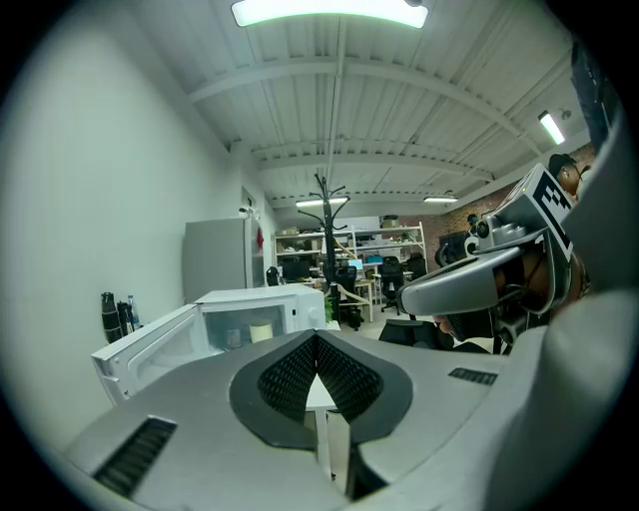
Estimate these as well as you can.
which one closer to camera, the point at column 180, row 240 or the point at column 308, row 225?
the point at column 180, row 240

which one closer to camera, the point at column 256, row 160 or the point at column 239, row 201?
the point at column 239, row 201

which one closer to camera, the point at column 192, row 297 or the point at column 349, row 308?
the point at column 192, row 297

